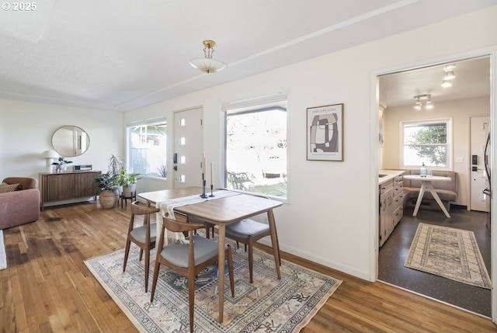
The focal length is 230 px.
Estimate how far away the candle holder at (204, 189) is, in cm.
265.2
